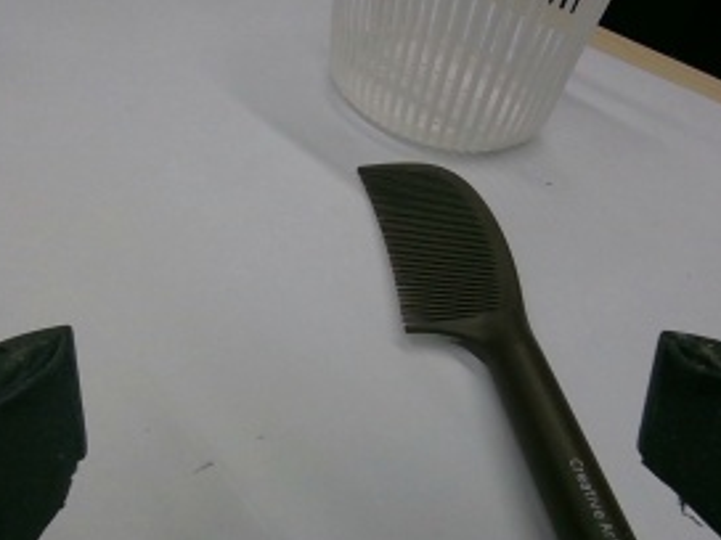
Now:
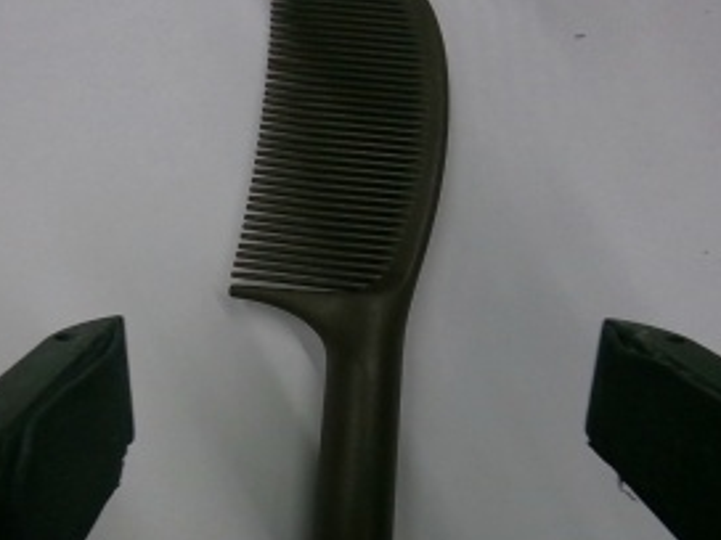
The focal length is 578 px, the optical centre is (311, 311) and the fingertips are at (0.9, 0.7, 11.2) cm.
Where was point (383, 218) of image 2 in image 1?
[483, 271]
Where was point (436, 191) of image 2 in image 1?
[510, 258]
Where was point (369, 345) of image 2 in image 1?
[512, 336]
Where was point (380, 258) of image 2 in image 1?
[492, 290]
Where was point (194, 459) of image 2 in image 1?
[413, 448]
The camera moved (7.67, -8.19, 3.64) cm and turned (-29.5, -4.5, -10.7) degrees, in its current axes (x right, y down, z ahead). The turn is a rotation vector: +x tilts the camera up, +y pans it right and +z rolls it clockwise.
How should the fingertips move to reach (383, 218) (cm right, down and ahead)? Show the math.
Same point in image 1: (483, 271)
Lens distortion: small
Corrected for the turn = (483, 271) rotated by (29.5, 4.5, 10.7) degrees = (608, -27)
Parallax in y = -27 - 218 = -245 px
Pixels from centre = -27 - 311 = -338 px
Depth = (focal length × move down - pixels from centre × move ahead) / parallax = (578 × (-8.19) - (-338) × 3.64) / (-245) = (-4733.82 - (-1230.32)) / (-245) = -3503.5 / (-245) = 14.3 cm
Right of the camera = (x - centre x) × depth / focal length = (383 - 311) × 14.3 / 578 = 1.8 cm
Down from the camera = (y - centre y) × depth / focal length = (218 - 311) × 14.3 / 578 = -2.3 cm
From the fingertips = (right, down, depth) - fingertips = (1.8, -2.3, 14.3) - (0.9, 0.7, 11.2) = (0.9, -3.0, 3.1) cm
Between the fingers? no
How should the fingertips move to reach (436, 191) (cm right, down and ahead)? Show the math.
Same point in image 1: (510, 258)
Lens distortion: small
Corrected for the turn = (510, 258) rotated by (29.5, 4.5, 10.7) degrees = (648, -39)
Parallax in y = -39 - 191 = -230 px
Pixels from centre = -39 - 311 = -350 px
Depth = (focal length × move down - pixels from centre × move ahead) / parallax = (578 × (-8.19) - (-350) × 3.64) / (-230) = (-4733.82 - (-1274)) / (-230) = -3459.82 / (-230) = 15.0 cm
Right of the camera = (x - centre x) × depth / focal length = (436 - 311) × 15.0 / 578 = 3.2 cm
Down from the camera = (y - centre y) × depth / focal length = (191 - 311) × 15.0 / 578 = -3.1 cm
From the fingertips = (right, down, depth) - fingertips = (3.2, -3.1, 15.0) - (0.9, 0.7, 11.2) = (2.3, -3.8, 3.8) cm
Between the fingers? no
